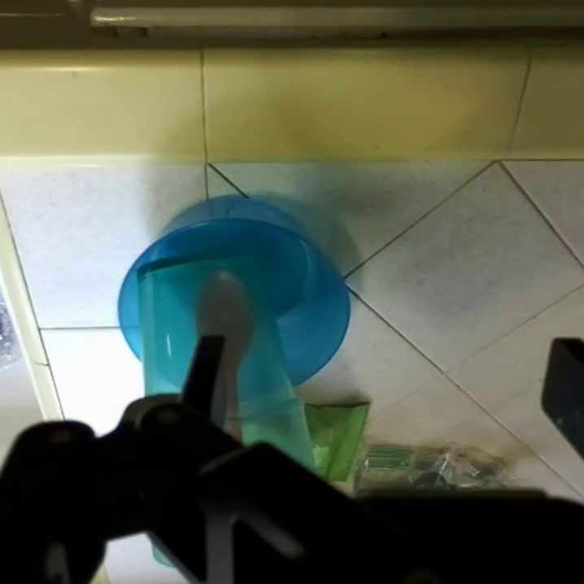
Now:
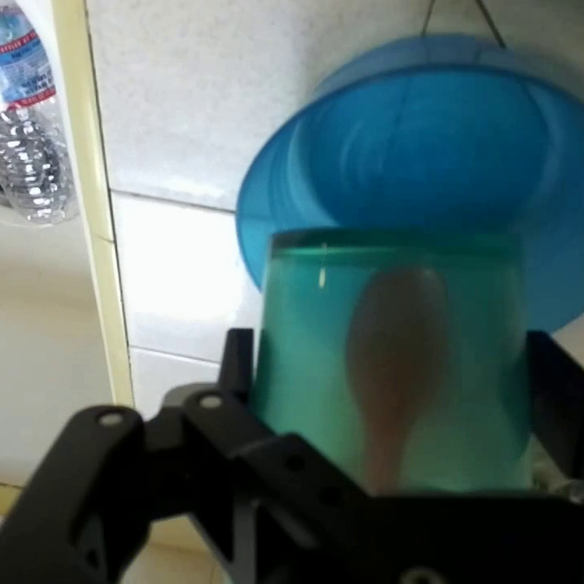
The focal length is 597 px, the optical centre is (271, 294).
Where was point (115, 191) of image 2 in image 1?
[43, 329]
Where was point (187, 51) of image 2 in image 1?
[74, 236]
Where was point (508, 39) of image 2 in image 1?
[249, 194]
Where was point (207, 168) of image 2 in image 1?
[100, 302]
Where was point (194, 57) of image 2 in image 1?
[79, 238]
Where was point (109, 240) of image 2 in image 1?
[44, 364]
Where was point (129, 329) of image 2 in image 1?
hidden
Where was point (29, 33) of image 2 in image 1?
out of view
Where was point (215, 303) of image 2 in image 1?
[129, 395]
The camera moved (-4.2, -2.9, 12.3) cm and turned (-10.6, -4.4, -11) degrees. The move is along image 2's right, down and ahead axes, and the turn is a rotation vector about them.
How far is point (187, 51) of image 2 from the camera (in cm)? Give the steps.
In image 1: (74, 236)
Lens distortion: small
With the camera's turn undone = (74, 236) rotated by (10.6, 4.4, 11) degrees = (142, 91)
Disparity in x = 142 - 187 = -45 px
Pixels from centre = 142 - 271 = -129 px
Depth = (focal length * move right - pixels from centre * move ahead) / disparity = (597 * (-4.2) - (-129) * 12.3) / (-45) = (-2507.4 - (-1586.7)) / (-45) = -920.7 / (-45) = 20.5 cm
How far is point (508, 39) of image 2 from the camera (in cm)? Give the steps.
In image 1: (249, 194)
Lens distortion: small
With the camera's turn undone = (249, 194) rotated by (10.6, 4.4, 11) degrees = (326, 78)
Disparity in x = 326 - 508 = -182 px
Pixels from centre = 326 - 271 = 55 px
Depth = (focal length * move right - pixels from centre * move ahead) / disparity = (597 * (-4.2) - 55 * 12.3) / (-182) = (-2507.4 - 676.5) / (-182) = -3183.9 / (-182) = 17.5 cm
